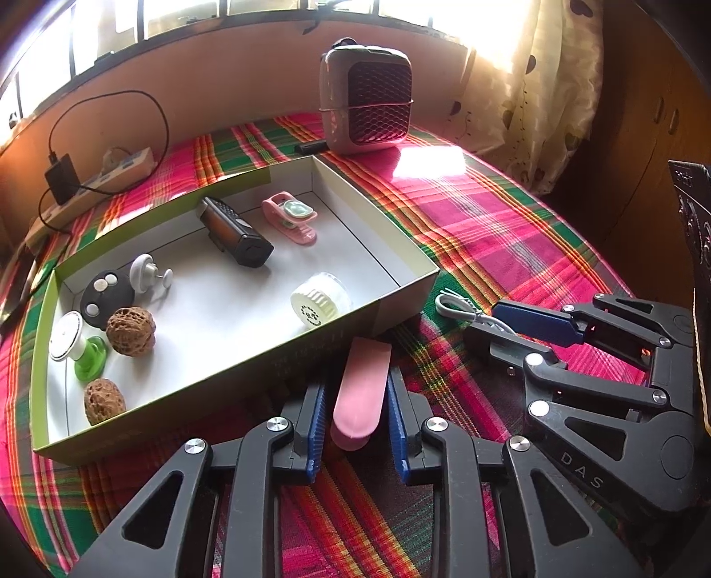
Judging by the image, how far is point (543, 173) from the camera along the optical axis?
556mm

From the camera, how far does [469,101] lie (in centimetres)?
49.6

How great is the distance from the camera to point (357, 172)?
258 millimetres

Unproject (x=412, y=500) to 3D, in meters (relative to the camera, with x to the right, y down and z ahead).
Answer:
(0.025, 0.087, 0.095)

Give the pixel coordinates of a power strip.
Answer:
[111, 179]

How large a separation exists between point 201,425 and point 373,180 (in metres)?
0.243

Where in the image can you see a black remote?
[107,294]

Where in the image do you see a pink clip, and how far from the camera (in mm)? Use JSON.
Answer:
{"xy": [291, 218], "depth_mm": 168}

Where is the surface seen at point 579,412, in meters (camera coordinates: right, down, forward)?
(0.076, 0.038, 0.064)

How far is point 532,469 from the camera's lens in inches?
2.06

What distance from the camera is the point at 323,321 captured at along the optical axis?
0.126 metres

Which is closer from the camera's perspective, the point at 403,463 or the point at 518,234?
the point at 403,463

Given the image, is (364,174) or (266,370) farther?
(364,174)

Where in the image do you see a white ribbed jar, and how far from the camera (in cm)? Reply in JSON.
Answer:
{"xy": [320, 300], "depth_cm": 12.1}

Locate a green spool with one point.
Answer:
(78, 347)

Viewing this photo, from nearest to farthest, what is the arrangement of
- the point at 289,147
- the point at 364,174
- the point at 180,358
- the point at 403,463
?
the point at 403,463 < the point at 180,358 < the point at 364,174 < the point at 289,147

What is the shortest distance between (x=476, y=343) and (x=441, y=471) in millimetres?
87

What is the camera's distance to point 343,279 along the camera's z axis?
0.165m

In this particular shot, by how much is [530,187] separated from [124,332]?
843 mm

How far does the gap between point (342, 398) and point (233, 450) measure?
4.5 cm

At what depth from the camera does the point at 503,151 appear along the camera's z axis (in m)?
0.542

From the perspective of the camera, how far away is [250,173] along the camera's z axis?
17.8 cm

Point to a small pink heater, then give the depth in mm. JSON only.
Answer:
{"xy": [367, 102], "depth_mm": 229}
